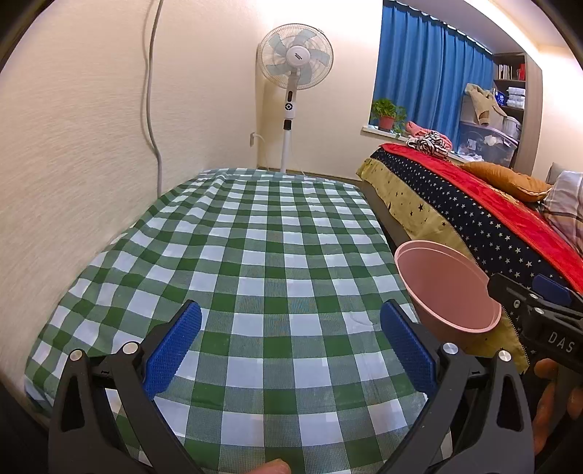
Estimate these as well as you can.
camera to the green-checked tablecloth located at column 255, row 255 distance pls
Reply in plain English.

About 32.4 cm from the camera.

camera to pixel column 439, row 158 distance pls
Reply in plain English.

About 89.6 cm from the camera.

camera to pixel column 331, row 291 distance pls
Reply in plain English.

About 27.5 cm from the camera.

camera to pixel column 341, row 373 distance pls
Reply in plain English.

About 17.8 cm from the camera.

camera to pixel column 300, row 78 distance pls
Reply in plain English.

About 109.0 cm from the camera.

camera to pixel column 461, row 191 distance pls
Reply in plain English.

About 45.4 cm from the camera.

